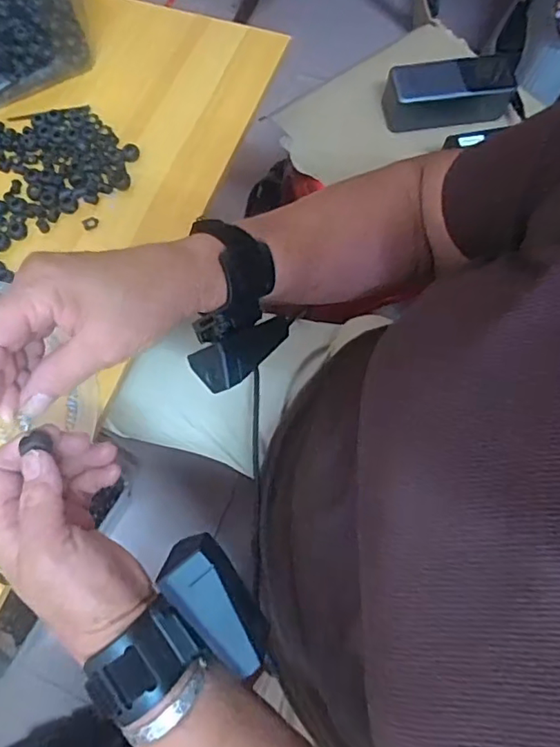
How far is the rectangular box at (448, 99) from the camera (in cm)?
62.0
